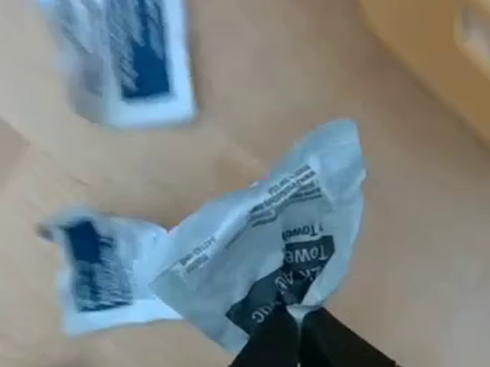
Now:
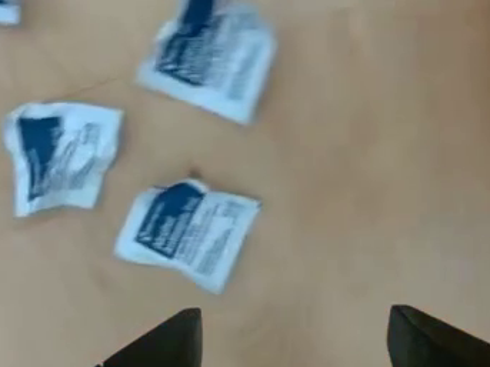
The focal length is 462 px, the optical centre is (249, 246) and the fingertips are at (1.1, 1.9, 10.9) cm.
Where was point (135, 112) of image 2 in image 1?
[86, 360]
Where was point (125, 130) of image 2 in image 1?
out of view
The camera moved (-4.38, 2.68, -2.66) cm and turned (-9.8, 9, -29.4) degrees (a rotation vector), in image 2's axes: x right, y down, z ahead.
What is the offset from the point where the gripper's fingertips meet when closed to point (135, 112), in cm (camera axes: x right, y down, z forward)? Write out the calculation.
Same point in image 1: (86, 360)
Lens distortion: small
Without the rotation = (86, 360) rotated by (9.8, -9, 29.4) degrees = (-14, 169)
Shift in x = -14 - 135 = -149 px
Pixels from centre = -14 - 249 = -263 px
Depth = (focal length * move right - pixels from centre * move ahead) / shift = (462 * (-4.38) - (-263) * (-2.66)) / (-149) = (-2023.56 - 699.58) / (-149) = -2723.14 / (-149) = 18.3 cm
Right of the camera = (x - centre x) * depth / focal length = (135 - 249) * 18.3 / 462 = -4.5 cm
Down from the camera = (y - centre y) * depth / focal length = (112 - 246) * 18.3 / 462 = -5.3 cm
Offset = (right, down, depth) - fingertips = (-4.5, -5.3, 18.3) - (1.1, 1.9, 10.9) = (-5.6, -7.2, 7.4) cm
Is that point where the fingertips would close? no
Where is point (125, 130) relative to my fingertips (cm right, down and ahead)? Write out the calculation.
Same point in image 1: out of view, so can't triangulate
Depth by eye: about 18.4 cm
Right of the camera = (x - centre x) * depth / focal length = (125 - 249) * 18.4 / 462 = -4.9 cm
Down from the camera = (y - centre y) * depth / focal length = (130 - 246) * 18.4 / 462 = -4.6 cm
Offset = (right, down, depth) - fingertips = (-4.9, -4.6, 18.4) - (1.1, 1.9, 10.9) = (-6.0, -6.5, 7.5) cm
Is that point where the fingertips would close? no
